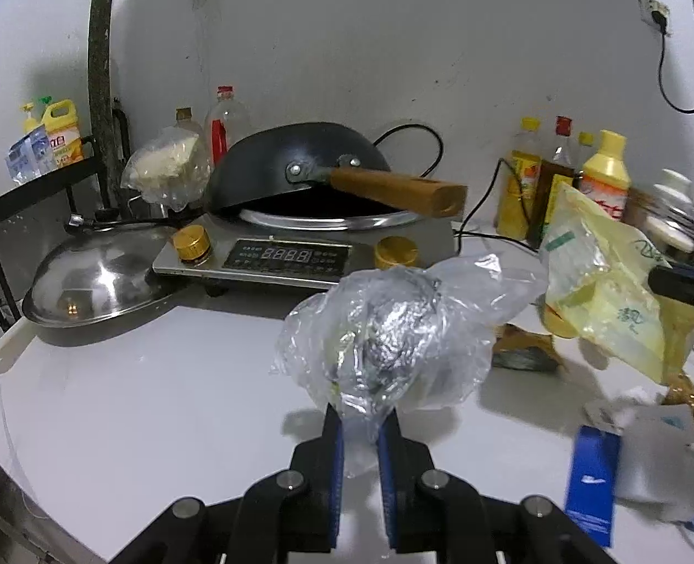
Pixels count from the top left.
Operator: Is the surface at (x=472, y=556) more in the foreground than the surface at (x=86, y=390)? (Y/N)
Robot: Y
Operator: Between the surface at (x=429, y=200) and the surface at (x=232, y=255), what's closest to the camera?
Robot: the surface at (x=429, y=200)
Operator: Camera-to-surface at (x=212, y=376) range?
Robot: 28.2 centimeters
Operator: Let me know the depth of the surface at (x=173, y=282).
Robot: 38.1 centimeters
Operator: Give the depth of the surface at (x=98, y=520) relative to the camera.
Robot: 14.5 centimeters
